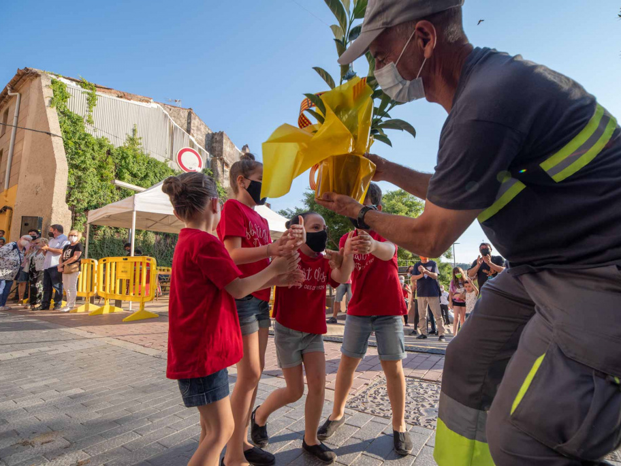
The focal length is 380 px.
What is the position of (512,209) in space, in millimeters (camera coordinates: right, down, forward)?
(631, -73, 1161)

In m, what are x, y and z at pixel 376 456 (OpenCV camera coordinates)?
(0.43, 1.42, 2.41)

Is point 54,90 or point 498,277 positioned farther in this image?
point 54,90

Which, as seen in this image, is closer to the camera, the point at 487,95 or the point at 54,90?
the point at 487,95

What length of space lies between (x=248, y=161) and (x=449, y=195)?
188 centimetres

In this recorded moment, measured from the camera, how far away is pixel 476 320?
4.54 ft

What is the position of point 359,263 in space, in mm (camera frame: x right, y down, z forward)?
(395, 250, 3049)

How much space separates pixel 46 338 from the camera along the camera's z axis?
6454mm

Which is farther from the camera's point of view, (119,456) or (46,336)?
(46,336)

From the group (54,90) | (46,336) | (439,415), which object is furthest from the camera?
(54,90)

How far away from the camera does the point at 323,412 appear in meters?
3.10

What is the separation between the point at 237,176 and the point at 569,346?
2265 mm

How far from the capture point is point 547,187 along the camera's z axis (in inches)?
43.6

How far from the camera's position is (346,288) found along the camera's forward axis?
9.25 meters

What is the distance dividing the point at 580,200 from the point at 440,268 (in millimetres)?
50197

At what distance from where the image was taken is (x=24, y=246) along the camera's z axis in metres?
11.7

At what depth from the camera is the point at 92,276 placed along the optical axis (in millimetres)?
10200

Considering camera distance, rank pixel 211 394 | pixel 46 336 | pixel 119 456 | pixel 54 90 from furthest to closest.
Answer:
pixel 54 90
pixel 46 336
pixel 119 456
pixel 211 394

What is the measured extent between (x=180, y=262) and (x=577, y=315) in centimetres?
178

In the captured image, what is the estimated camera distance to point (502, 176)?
1.10 m

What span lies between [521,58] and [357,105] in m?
0.66

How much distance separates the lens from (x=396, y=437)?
8.17 ft

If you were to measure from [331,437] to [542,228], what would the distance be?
7.33 feet
